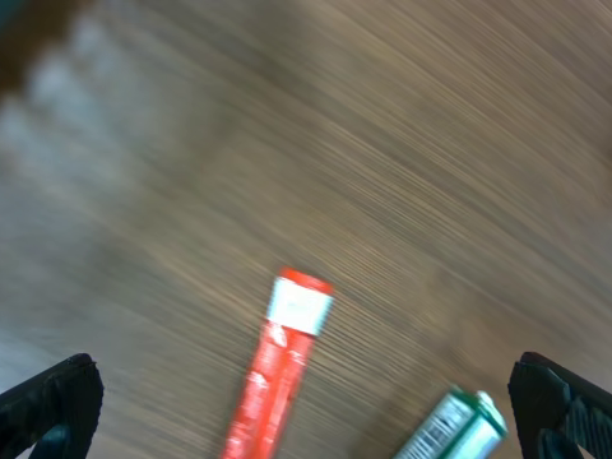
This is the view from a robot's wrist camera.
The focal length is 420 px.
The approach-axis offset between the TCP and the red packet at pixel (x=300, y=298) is 13 cm.
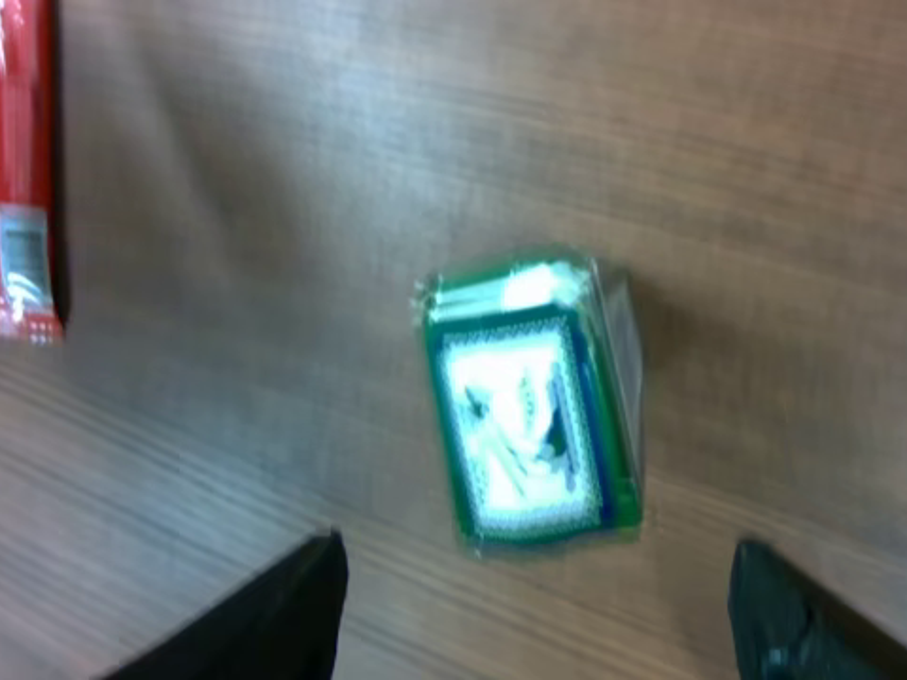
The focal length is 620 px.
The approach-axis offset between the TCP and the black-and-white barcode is 13 cm.
